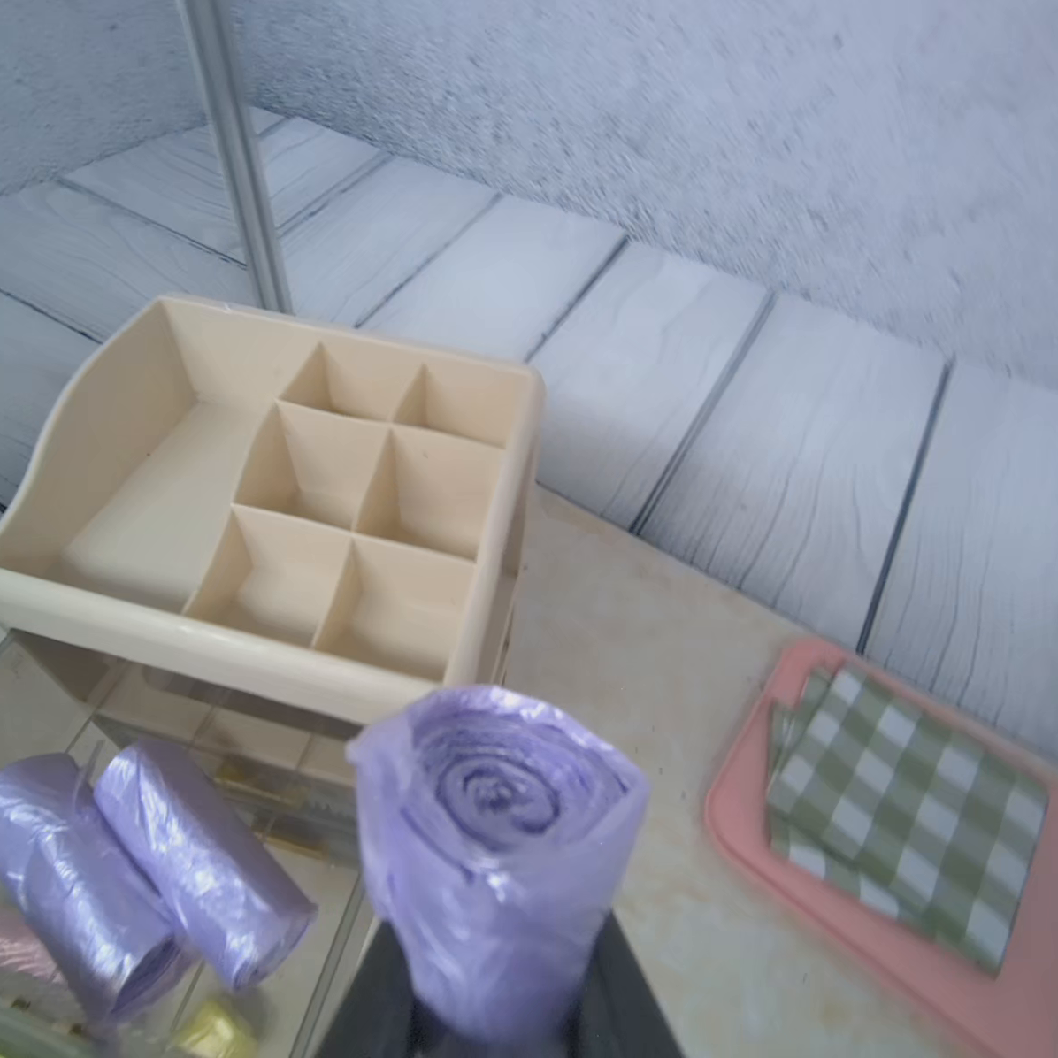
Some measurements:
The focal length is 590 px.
Suppose scene points in front of the lens get negative z values. Which object's z is the minimum of the two, the purple roll near (x=504, y=805) or the lilac roll near (x=80, y=890)?
The lilac roll.
To slide the lilac roll near (x=80, y=890) toward the centre of the photo, which side of it should I push, right or left?
Left.
In the picture, if the purple roll near (x=504, y=805) slid a little to the right, would the sideways gap between the purple roll near (x=504, y=805) and the lilac roll near (x=80, y=890) widen?
Yes.
Once the photo is flipped top to bottom, which side of the frame holds the beige organiser near (x=262, y=525), left or right?
Left.
